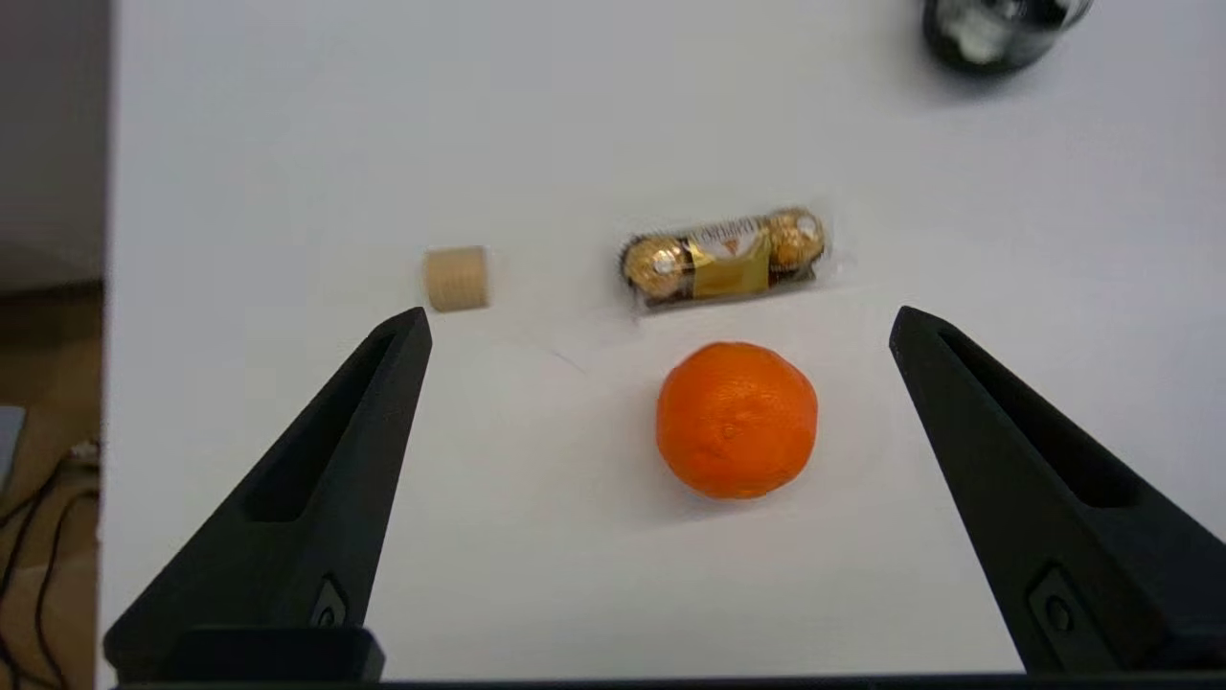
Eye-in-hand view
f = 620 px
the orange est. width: 71 millimeters
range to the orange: 259 millimeters
